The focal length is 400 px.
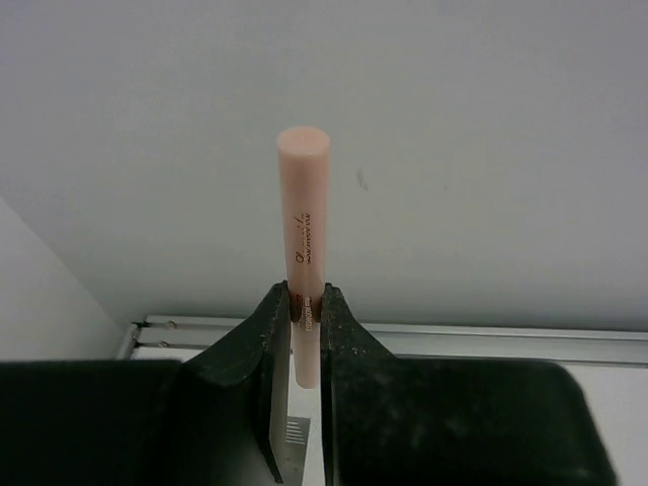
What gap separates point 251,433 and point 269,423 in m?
0.02

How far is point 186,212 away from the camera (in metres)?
0.41

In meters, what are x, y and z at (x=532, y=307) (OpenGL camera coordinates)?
(0.244, -0.076, -0.470)

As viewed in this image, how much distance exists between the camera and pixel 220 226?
418 millimetres

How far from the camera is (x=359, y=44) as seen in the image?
0.27 metres

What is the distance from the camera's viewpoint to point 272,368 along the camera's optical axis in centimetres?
9.0

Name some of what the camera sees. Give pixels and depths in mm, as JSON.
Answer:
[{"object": "pink stick", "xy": [303, 218], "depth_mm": 108}, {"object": "back wall", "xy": [456, 152], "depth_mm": 329}]

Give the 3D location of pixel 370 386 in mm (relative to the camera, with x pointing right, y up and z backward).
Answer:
(4, -12, -33)

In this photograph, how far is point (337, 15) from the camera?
260 mm

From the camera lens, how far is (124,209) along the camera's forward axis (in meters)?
0.41

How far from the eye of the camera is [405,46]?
0.887ft

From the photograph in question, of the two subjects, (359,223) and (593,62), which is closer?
(593,62)

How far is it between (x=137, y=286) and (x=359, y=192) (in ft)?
1.07

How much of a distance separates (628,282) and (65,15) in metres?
0.57

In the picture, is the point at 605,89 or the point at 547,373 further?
the point at 605,89

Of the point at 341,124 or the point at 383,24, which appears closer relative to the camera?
the point at 383,24

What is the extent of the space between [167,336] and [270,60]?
0.38 m

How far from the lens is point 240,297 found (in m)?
0.51
